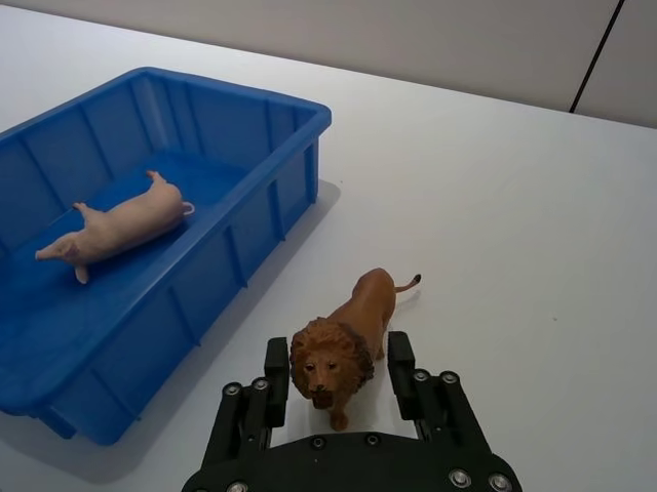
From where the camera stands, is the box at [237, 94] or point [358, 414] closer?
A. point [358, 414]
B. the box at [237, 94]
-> A
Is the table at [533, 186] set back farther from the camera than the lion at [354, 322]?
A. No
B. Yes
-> B
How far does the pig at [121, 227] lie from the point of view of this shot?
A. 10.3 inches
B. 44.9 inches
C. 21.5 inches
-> A
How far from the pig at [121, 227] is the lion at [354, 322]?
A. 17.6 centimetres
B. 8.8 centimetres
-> A
